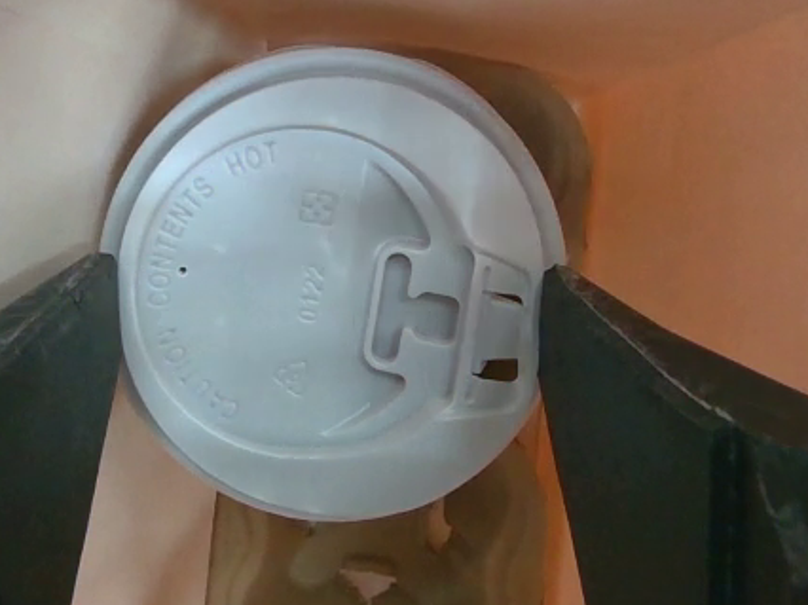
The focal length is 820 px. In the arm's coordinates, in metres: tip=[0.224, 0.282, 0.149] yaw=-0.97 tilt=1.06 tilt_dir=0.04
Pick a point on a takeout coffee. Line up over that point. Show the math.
Takeout coffee: pixel (281, 270)
Where the gripper would land: (328, 284)
Offset right in the image ≈ -0.010 m
Offset up in the image ≈ 0.003 m
Image right, in the arm's axes = (cos(yaw), sin(yaw)) = (cos(-0.97), sin(-0.97)) = (0.565, -0.825)
Image up, in the arm's axes = (-sin(yaw), cos(yaw)) = (0.825, 0.565)
Move = offset right × image right + offset up × image up = -0.010 × (0.565, -0.825) + 0.003 × (0.825, 0.565) = (-0.003, 0.010) m
Goal = tip + move = (0.224, 0.282) + (-0.003, 0.010) = (0.221, 0.292) m
Length of the move = √((-0.003)² + 0.010²) = 0.010 m
Lined up before the move (within 0.02 m)? 0.010 < 0.02, so yes
